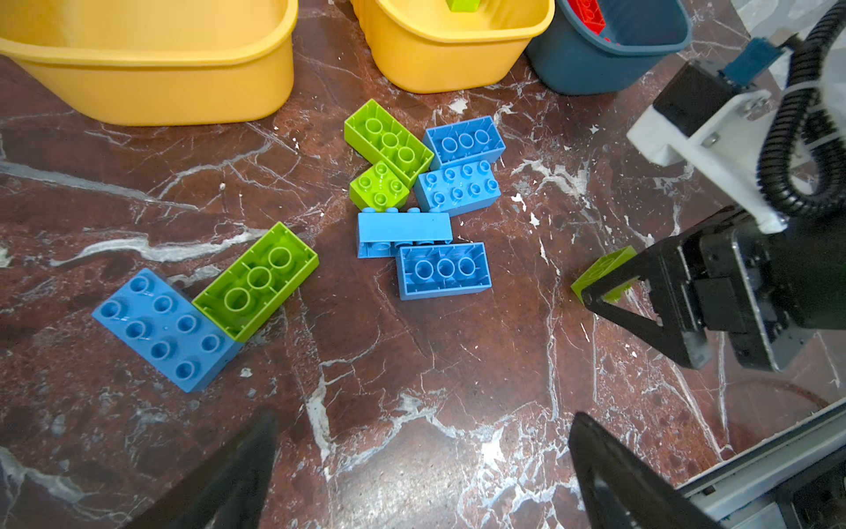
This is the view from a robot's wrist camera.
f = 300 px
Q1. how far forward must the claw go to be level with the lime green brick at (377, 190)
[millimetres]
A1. 154

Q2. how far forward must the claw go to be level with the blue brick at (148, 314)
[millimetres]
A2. 72

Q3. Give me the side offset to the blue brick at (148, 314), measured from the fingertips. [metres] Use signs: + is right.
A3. -0.146

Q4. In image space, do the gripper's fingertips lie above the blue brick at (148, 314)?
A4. no

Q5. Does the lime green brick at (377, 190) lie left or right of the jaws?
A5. left

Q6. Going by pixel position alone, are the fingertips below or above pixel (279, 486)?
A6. above

